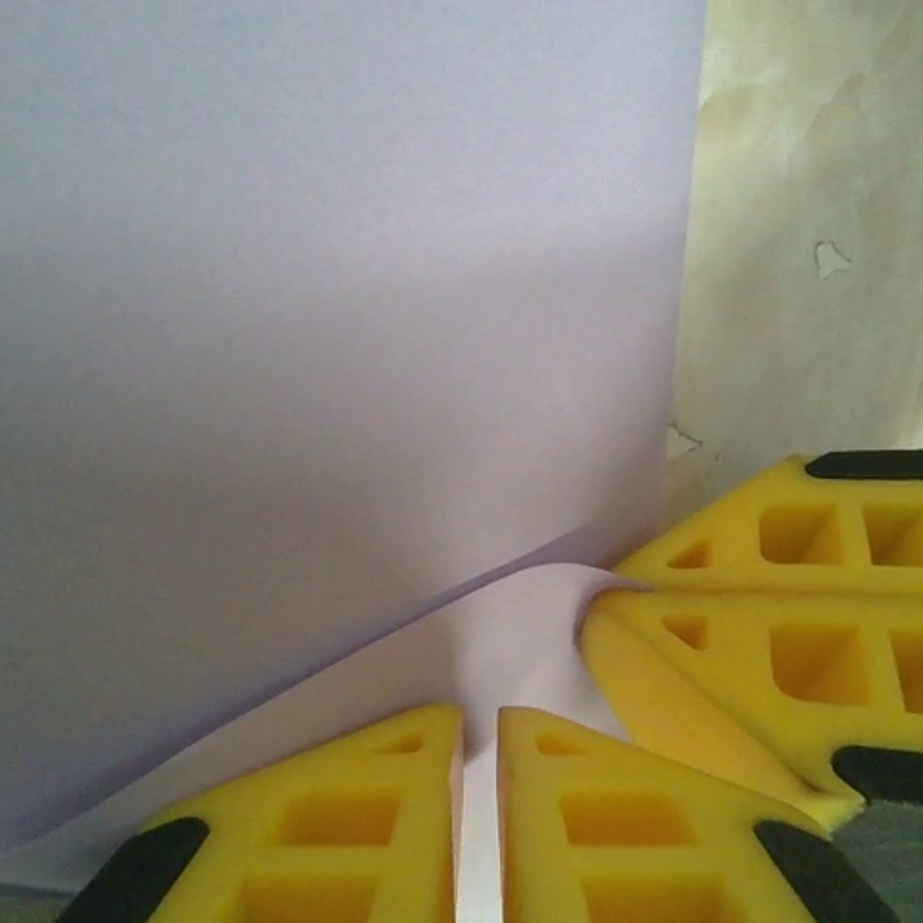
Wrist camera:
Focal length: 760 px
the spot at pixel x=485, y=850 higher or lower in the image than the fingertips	lower
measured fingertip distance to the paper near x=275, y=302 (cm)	5.9
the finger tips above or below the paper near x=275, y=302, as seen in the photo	below
